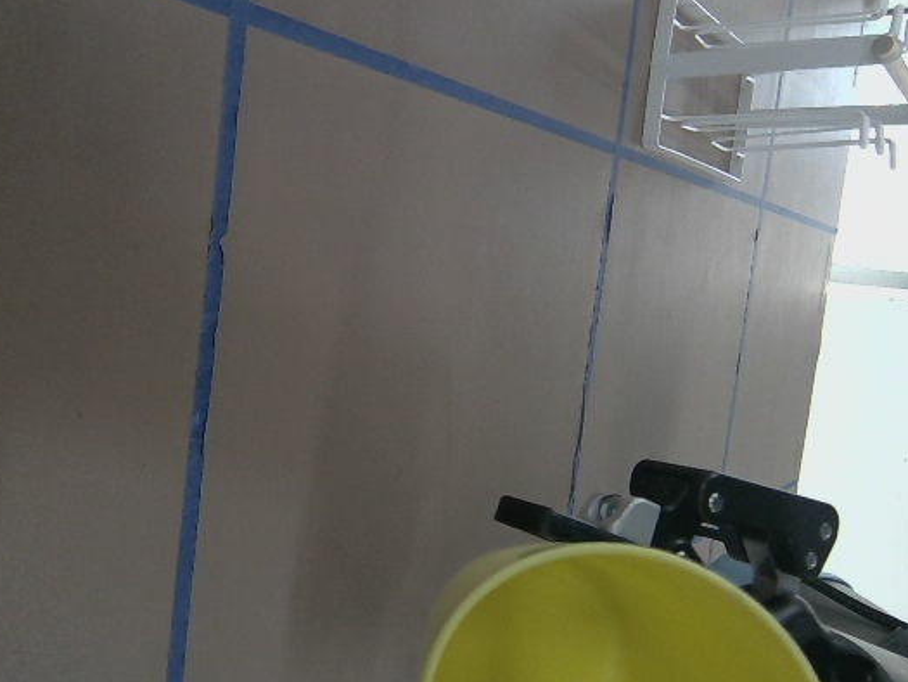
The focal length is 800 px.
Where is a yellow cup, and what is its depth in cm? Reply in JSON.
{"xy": [590, 632], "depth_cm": 24.2}
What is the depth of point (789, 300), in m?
1.09
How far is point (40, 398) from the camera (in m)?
0.31
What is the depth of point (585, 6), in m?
0.58
